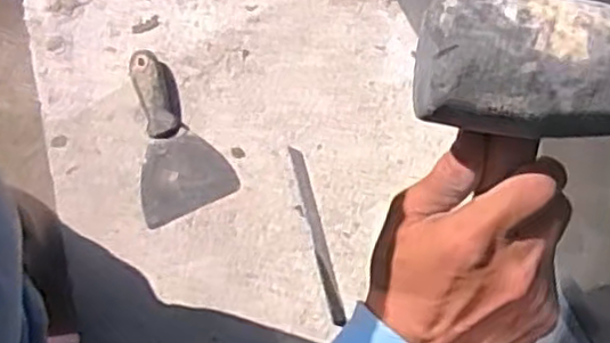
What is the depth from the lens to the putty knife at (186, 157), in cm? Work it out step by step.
Edges: (133, 52), (205, 207)
True size across the line of sight ~ 17.9 cm
Size in the image = sqrt((205 - 133)**2 + (207 - 52)**2) = 171 px
Focal length ~ 750 px
Distance = focal length * true size / size in the image = 750 * 17.9 / 171 = 78.5 cm
